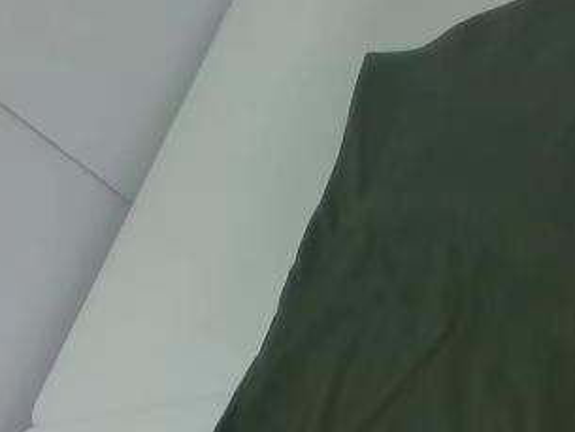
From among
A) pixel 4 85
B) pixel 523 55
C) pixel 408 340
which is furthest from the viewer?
pixel 4 85

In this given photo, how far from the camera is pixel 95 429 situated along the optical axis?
2.556ft

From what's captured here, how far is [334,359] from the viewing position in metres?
0.607

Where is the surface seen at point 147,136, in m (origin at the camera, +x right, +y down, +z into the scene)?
(-0.127, -0.072, 1.048)

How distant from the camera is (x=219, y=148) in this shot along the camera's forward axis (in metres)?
0.922

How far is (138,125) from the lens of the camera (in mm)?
1044

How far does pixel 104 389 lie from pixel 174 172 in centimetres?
22.8

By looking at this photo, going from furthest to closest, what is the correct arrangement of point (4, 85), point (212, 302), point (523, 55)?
point (4, 85) → point (212, 302) → point (523, 55)

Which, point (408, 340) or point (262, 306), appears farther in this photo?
point (262, 306)

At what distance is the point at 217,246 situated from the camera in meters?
0.808

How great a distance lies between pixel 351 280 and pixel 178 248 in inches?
9.81

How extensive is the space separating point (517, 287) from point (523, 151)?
0.094 meters

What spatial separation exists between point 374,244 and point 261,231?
141 mm

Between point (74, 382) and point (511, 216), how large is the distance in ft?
1.358

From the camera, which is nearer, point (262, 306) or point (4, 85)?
point (262, 306)

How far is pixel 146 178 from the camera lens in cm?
100.4

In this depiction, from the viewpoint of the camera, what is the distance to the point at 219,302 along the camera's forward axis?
0.754m

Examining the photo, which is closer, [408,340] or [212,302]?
[408,340]

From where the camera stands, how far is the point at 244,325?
0.706 meters

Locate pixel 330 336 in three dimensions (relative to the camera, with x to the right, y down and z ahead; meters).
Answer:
(0.024, 0.066, 0.622)

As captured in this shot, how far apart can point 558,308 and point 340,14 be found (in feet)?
1.491

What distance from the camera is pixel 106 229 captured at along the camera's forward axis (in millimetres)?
999

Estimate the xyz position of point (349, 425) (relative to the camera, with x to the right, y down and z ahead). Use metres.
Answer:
(0.031, 0.104, 0.560)
